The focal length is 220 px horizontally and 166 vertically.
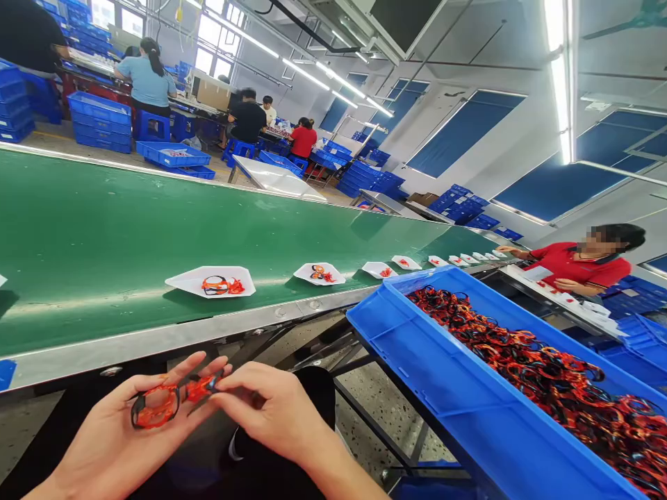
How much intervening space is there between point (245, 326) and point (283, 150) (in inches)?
216.95

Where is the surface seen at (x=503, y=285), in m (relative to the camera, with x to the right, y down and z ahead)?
(1.171, 0.335, 1.797)

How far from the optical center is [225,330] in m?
0.29

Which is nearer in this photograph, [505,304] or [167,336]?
[167,336]

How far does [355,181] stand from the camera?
465.9 cm

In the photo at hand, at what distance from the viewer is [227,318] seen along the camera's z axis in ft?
1.01

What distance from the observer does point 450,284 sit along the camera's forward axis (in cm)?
68.8

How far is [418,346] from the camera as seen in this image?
1.217 feet

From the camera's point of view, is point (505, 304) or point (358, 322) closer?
point (358, 322)

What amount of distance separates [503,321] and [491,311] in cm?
3.7

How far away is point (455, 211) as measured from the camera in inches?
266.82

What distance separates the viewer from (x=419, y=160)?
7.94m

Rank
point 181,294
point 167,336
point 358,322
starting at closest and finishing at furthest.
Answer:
point 167,336, point 181,294, point 358,322

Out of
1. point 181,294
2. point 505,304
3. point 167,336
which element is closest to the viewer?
point 167,336

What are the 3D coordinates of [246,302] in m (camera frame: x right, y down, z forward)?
(-0.151, 0.121, 0.354)

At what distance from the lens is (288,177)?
5.30m

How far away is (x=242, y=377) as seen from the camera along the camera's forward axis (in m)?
0.21

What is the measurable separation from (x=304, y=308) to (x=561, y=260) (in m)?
2.23

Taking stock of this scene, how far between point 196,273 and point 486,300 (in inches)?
27.96

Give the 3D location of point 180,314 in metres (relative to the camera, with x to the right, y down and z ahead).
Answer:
(-0.224, 0.126, 0.282)

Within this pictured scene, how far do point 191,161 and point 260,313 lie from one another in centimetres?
263.5

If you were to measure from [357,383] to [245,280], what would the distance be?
3.709ft
